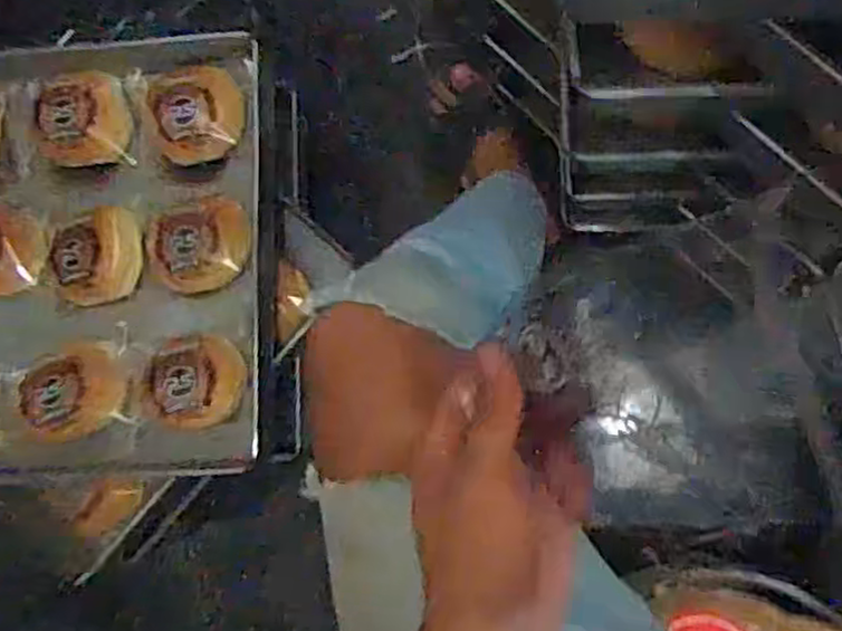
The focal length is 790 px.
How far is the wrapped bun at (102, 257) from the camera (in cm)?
78.2
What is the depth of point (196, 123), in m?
0.774
